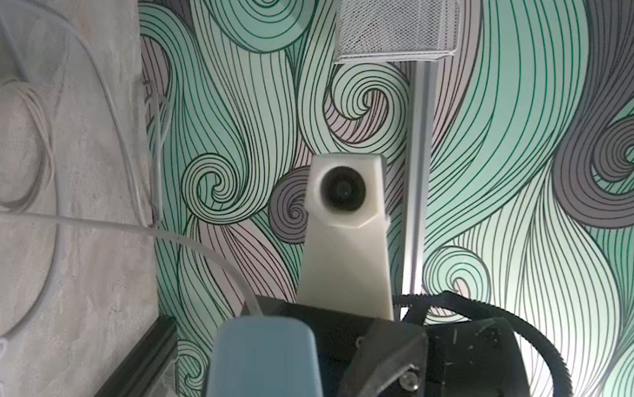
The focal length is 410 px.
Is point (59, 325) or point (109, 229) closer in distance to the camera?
point (59, 325)

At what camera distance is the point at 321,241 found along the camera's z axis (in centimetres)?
21.1

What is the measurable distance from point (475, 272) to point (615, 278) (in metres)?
0.199

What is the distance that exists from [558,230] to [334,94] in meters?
0.387

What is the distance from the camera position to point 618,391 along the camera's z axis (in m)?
0.728

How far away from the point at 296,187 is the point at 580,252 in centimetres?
43.6

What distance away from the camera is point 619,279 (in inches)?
27.44

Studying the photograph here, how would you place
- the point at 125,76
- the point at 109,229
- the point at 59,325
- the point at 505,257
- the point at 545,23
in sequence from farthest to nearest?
the point at 505,257 → the point at 545,23 → the point at 125,76 → the point at 109,229 → the point at 59,325

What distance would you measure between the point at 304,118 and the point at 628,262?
0.524 m

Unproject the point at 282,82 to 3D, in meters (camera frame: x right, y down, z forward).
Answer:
(-0.060, -0.168, 0.653)

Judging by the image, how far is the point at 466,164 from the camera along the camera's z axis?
0.665 meters

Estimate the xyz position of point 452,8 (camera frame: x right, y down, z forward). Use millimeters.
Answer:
(174, -236, 597)

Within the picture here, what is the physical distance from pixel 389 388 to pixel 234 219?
54.9 cm

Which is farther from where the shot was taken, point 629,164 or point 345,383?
point 629,164

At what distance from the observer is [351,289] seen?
0.693ft

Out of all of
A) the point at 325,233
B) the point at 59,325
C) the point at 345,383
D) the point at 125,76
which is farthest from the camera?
the point at 125,76

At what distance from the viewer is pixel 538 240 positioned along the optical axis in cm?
68.5

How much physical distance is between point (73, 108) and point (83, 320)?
21.9 centimetres

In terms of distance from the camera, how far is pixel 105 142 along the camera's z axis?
0.471m

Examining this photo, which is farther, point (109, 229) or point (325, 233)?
point (109, 229)

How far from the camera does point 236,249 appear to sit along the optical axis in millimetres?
698

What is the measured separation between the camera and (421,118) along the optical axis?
2.084 feet

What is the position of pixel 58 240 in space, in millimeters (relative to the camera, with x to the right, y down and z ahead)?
(-261, 40, 383)
